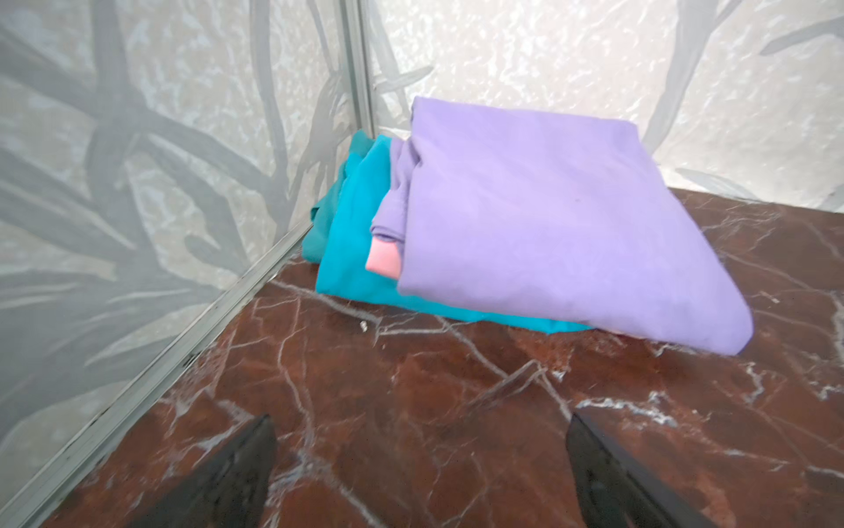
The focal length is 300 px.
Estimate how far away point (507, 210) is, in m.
0.19
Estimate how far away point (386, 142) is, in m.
0.30
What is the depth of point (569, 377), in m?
0.20
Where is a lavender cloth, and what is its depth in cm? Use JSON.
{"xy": [537, 218], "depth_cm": 18.5}
